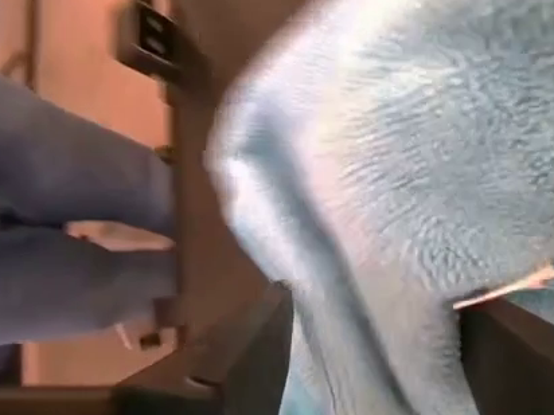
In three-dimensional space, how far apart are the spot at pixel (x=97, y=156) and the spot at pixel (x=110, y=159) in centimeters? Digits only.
2.2
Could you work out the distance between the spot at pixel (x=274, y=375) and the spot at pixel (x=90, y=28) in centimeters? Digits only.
207.1
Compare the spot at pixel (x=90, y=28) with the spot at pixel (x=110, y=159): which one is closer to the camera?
spot at pixel (x=110, y=159)
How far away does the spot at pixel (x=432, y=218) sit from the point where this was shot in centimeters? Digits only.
9.9
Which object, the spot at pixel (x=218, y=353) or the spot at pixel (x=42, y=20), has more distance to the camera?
spot at pixel (x=42, y=20)
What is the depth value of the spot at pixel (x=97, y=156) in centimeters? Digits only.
73.0
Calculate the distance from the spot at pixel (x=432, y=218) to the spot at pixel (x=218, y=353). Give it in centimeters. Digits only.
5.8
